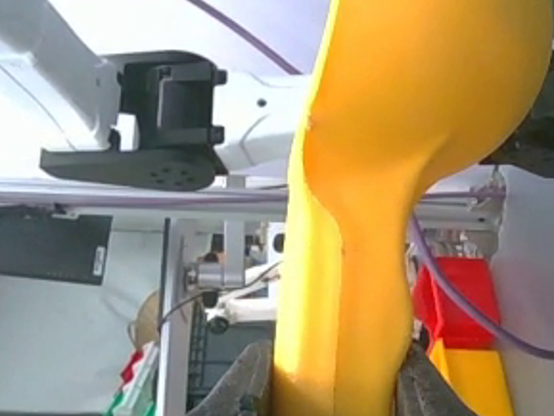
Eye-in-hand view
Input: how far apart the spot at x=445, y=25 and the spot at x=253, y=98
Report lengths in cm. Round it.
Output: Roughly 44cm.
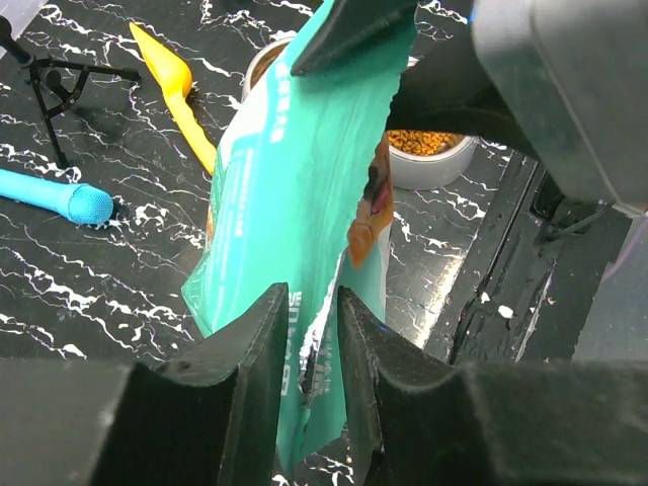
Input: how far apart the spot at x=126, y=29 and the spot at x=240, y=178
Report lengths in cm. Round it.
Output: Roughly 52cm.
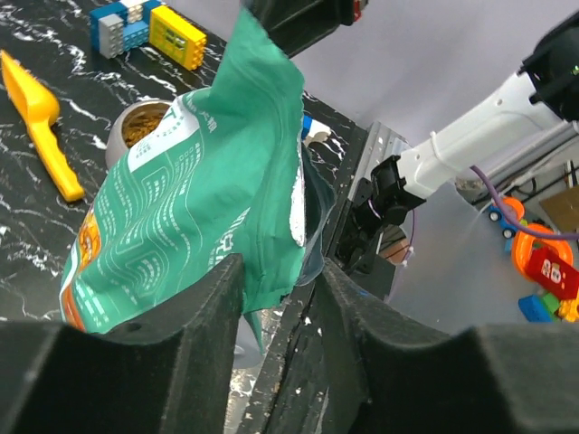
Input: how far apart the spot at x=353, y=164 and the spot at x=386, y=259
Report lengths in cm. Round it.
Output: Roughly 21cm.
